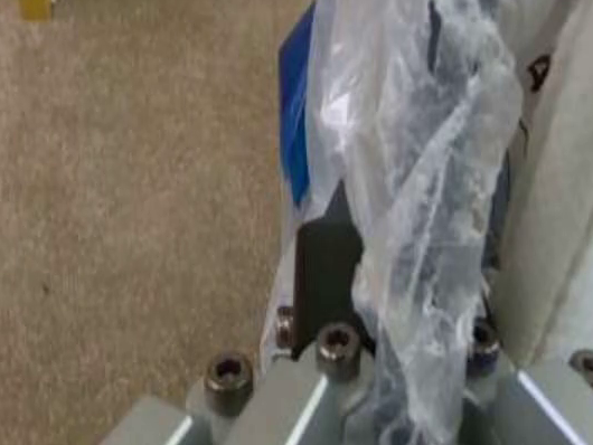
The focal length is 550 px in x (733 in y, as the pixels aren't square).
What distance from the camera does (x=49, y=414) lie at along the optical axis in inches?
15.42

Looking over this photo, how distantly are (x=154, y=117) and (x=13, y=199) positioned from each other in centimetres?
13.0

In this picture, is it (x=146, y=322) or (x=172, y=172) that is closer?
(x=146, y=322)

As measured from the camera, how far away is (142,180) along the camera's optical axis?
1.584 ft

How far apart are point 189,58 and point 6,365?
0.885 feet

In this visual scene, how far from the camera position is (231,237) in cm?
47.6

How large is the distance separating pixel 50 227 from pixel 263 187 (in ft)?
0.588

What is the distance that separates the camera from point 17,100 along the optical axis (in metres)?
0.491

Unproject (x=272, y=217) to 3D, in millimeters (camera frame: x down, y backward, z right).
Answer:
(-3, -491, -21)

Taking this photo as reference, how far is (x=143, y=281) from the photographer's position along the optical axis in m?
0.445

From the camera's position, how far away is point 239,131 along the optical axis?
1.719ft

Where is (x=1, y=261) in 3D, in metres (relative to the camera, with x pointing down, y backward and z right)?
(0.022, -0.430, -0.228)

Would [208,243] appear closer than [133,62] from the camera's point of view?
Yes

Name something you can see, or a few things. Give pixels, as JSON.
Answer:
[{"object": "crinkly plastic bag", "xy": [421, 142]}]

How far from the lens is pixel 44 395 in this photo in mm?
396

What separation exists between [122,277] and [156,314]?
36 millimetres

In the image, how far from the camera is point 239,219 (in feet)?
1.590
